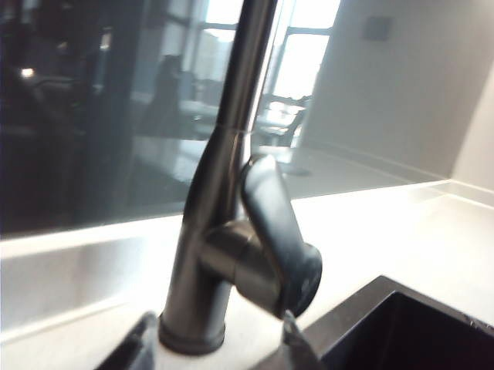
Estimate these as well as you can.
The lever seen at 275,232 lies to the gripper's right.
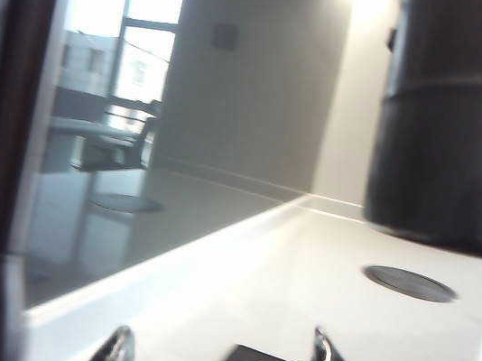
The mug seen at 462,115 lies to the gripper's right.
